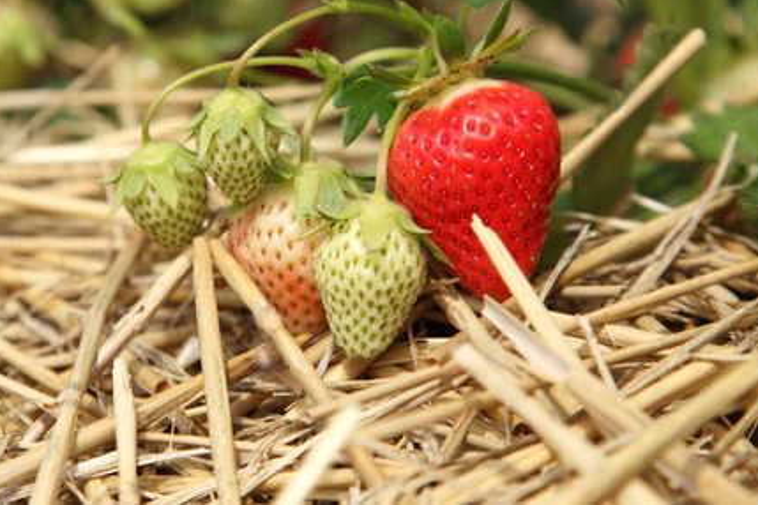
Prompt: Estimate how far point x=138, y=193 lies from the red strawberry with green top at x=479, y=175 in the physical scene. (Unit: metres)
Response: 0.065 m

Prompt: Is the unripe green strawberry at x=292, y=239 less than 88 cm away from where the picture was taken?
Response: Yes

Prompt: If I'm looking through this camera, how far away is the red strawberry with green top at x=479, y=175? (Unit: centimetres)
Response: 34.4 cm

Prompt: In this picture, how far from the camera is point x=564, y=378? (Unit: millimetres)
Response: 326 mm

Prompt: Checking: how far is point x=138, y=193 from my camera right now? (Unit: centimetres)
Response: 36.5 cm

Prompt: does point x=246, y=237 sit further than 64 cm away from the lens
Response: No

